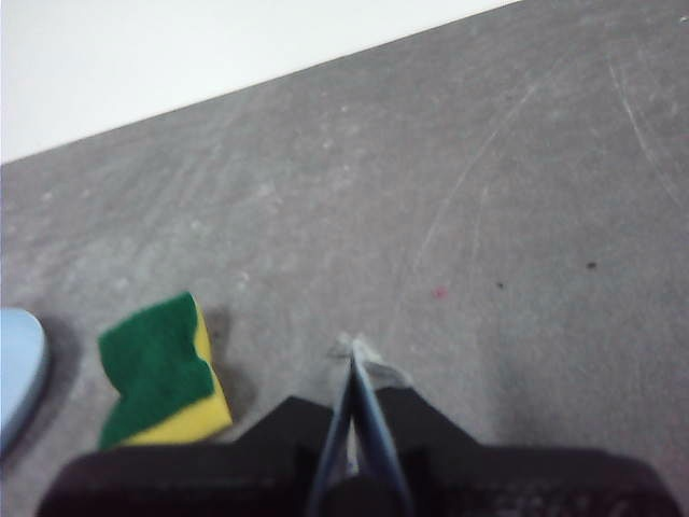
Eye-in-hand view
Measured from the fingertips in the gripper frame, the plate at (19, 372) lies 25 cm left, 14 cm down and 19 cm forward.
To bring the fingertips to the cloth at (165, 372), the gripper must move 11 cm left, 9 cm down and 12 cm forward.
